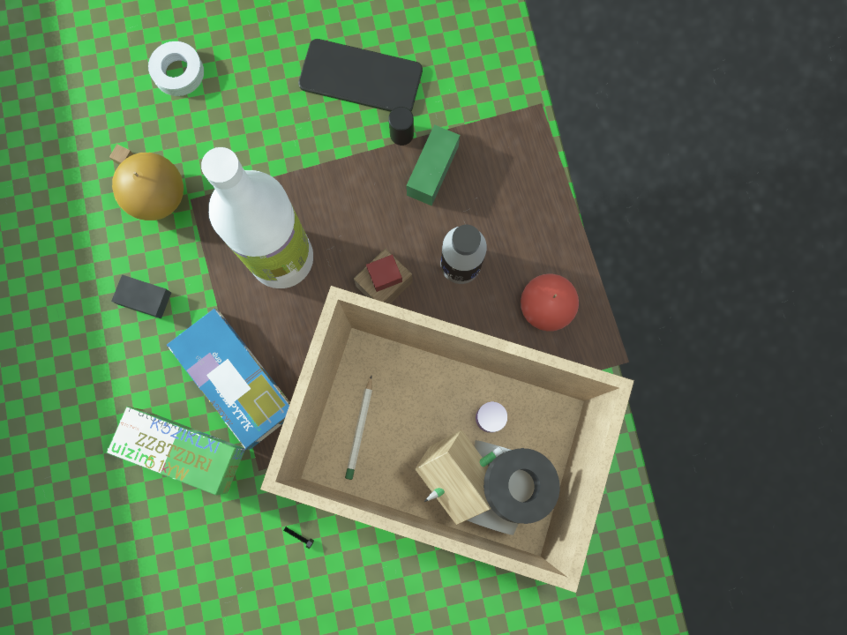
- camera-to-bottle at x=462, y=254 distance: 85.3 cm
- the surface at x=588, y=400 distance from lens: 90.2 cm
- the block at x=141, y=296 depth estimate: 92.5 cm
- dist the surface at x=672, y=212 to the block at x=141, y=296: 132.5 cm
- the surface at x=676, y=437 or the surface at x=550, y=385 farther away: the surface at x=676, y=437
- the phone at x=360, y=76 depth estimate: 98.9 cm
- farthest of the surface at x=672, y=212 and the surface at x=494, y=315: the surface at x=672, y=212
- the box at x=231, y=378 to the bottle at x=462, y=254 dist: 29.2 cm
